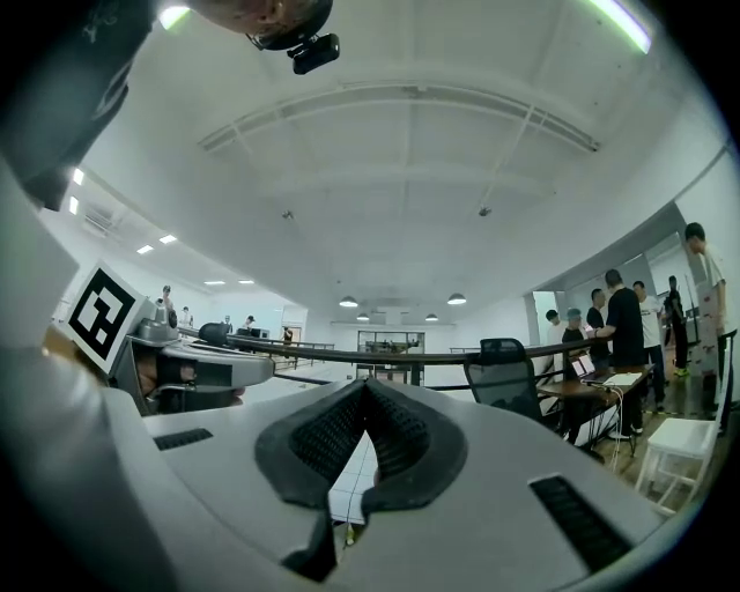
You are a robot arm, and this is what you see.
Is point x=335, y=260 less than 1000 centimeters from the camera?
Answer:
Yes
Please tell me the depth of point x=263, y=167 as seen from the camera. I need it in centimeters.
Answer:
219.9
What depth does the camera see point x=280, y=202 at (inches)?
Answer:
113.5
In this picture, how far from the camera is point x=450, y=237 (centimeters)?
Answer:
360.7
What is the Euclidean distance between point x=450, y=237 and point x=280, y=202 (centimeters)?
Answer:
359.6
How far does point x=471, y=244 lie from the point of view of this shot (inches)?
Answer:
146.1
